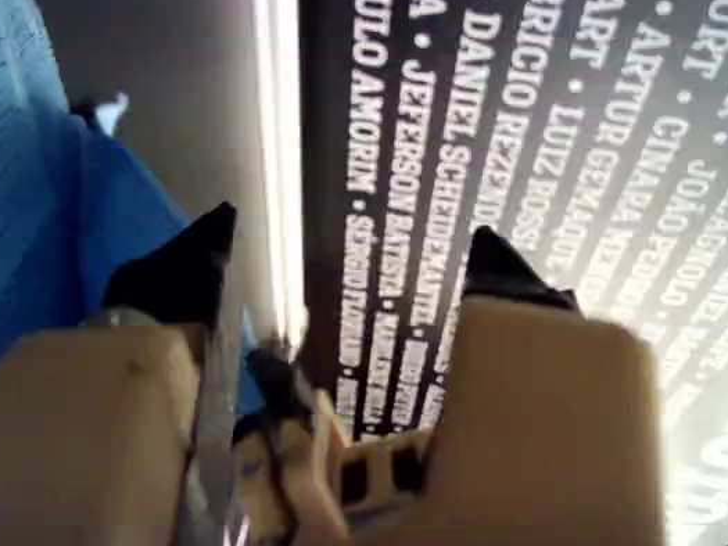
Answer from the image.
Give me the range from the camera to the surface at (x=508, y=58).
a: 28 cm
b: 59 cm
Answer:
b
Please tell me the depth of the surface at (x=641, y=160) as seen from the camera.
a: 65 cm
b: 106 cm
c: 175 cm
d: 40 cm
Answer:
a
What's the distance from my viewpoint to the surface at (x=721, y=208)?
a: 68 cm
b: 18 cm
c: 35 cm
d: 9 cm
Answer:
a
